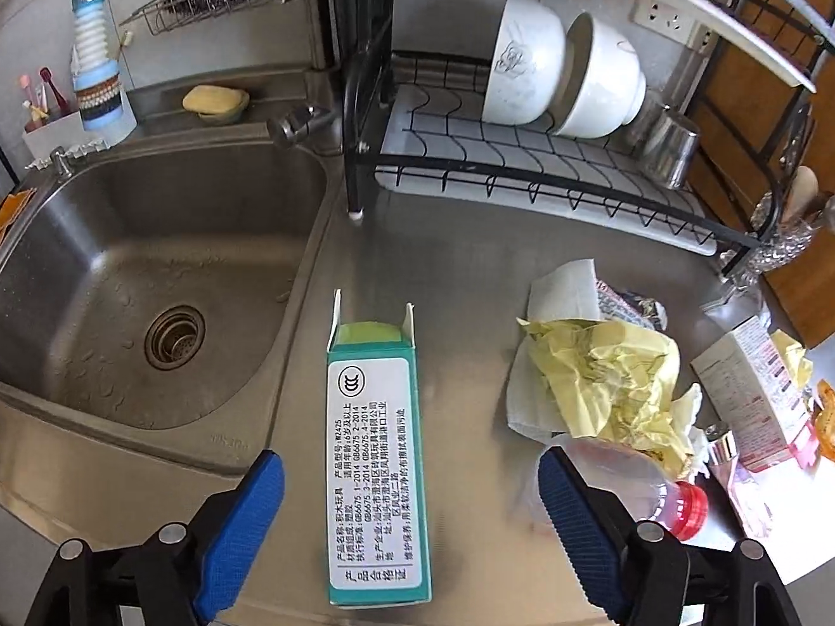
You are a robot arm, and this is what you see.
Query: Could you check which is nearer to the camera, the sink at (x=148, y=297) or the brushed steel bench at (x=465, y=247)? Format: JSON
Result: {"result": "brushed steel bench"}
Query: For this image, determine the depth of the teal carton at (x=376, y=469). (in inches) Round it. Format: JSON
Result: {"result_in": 6}
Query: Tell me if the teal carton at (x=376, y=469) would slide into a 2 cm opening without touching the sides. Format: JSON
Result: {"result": false}
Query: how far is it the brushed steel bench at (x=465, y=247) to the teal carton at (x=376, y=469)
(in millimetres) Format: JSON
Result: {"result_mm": 226}
